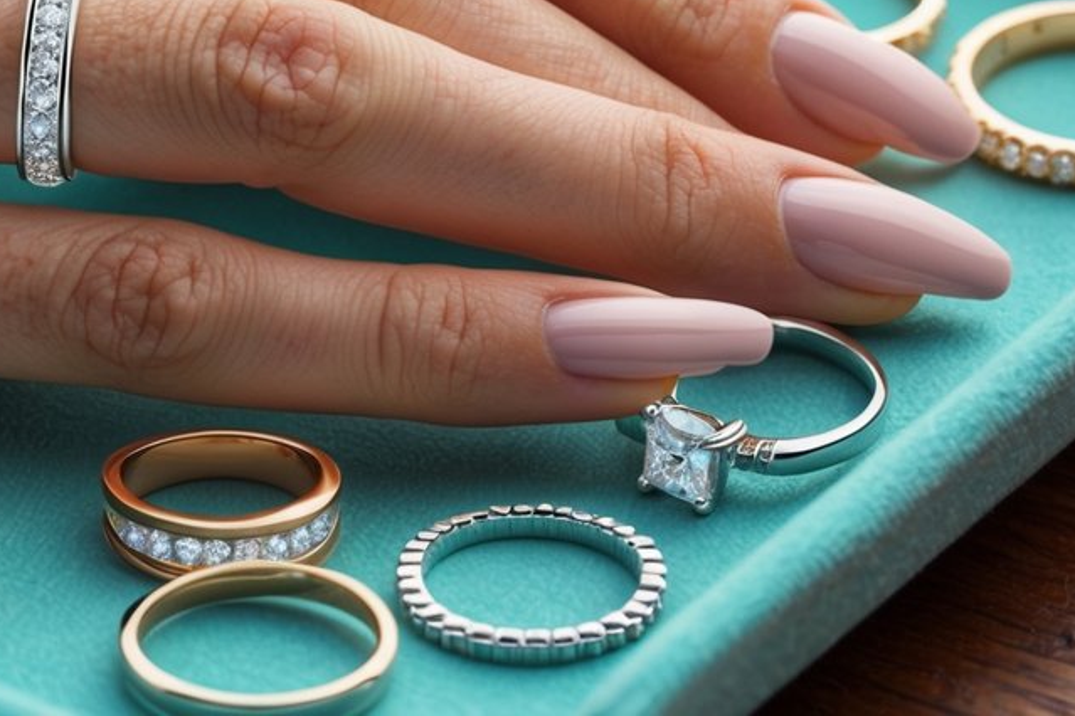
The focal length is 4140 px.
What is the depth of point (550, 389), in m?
0.304
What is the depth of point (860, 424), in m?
0.301
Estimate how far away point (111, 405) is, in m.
0.313
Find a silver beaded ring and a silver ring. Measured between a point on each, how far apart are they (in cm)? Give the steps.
Silver beaded ring: pixel (530, 637), depth: about 28.6 cm
Silver ring: pixel (730, 446), depth: about 29.8 cm
Gap in the image plane: about 1.9 cm
Depth gap = 29.8 - 28.6 = 1.2 cm
Total distance = sqrt(gap in the image plane^2 + depth gap^2) = sqrt(1.9^2 + 1.2^2) = 2.2 cm
